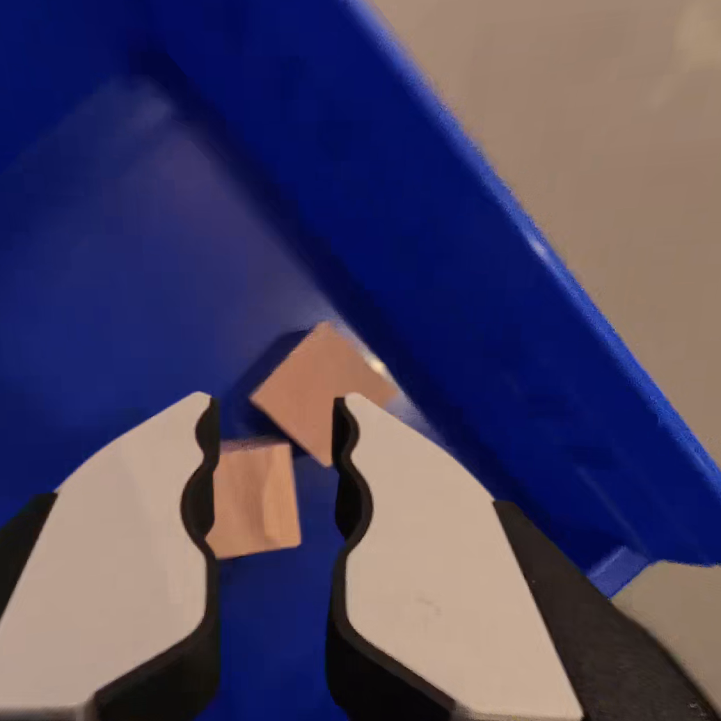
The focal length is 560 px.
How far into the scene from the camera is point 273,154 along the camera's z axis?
23.0cm

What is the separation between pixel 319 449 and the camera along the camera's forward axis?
0.667ft

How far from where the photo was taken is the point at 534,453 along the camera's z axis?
0.763ft

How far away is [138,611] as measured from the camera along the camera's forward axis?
0.066m

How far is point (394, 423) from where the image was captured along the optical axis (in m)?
0.117

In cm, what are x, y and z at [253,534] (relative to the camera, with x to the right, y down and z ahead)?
(-4.0, 6.5, 19.5)

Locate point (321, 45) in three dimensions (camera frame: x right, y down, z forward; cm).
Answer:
(-1.3, -8.4, 16.7)

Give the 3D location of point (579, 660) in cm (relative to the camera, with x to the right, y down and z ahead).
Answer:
(2.6, 3.7, 6.9)

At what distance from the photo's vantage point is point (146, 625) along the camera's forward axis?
64 mm

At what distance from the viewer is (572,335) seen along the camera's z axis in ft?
0.554

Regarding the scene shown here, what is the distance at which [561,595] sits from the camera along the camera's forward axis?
0.079 meters

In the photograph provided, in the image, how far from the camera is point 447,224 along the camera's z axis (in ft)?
0.584
